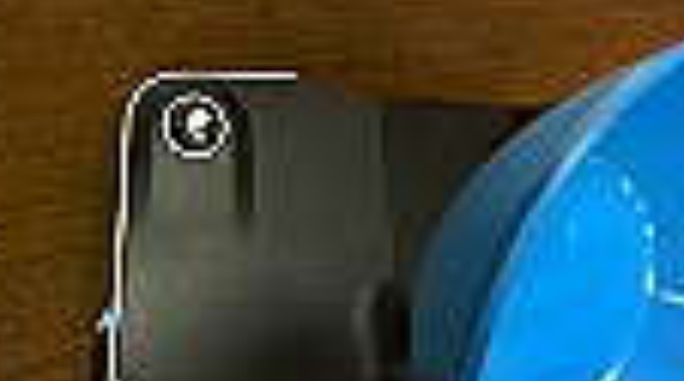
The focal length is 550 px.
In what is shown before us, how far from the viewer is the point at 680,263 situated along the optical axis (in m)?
0.192

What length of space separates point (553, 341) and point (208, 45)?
1.559ft

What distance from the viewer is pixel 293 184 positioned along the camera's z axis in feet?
1.650

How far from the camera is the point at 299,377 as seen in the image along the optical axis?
0.456 meters

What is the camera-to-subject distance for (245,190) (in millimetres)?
484

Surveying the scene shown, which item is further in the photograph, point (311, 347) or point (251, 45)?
point (251, 45)

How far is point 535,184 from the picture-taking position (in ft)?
0.355

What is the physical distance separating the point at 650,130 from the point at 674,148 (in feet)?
0.043

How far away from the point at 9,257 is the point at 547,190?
478mm

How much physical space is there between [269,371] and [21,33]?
1.415 ft

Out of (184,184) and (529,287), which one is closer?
(529,287)

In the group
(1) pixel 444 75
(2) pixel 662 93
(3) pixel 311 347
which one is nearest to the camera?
(2) pixel 662 93

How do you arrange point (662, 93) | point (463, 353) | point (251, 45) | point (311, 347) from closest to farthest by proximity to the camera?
point (463, 353), point (662, 93), point (311, 347), point (251, 45)

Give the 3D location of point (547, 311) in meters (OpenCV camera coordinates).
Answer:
(0.064, 0.038, 0.177)

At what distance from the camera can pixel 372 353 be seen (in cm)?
47.1

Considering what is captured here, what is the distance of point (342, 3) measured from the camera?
763 mm

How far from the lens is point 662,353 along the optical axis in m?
0.184

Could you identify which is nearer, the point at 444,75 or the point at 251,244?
the point at 251,244

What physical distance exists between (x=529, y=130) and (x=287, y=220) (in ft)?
1.202

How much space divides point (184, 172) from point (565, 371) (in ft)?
1.190

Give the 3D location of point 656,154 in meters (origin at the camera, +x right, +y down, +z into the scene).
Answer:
(0.096, -0.011, 0.171)

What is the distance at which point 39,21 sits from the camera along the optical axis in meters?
0.561

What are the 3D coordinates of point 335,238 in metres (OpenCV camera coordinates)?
(-0.006, 0.043, 0.497)
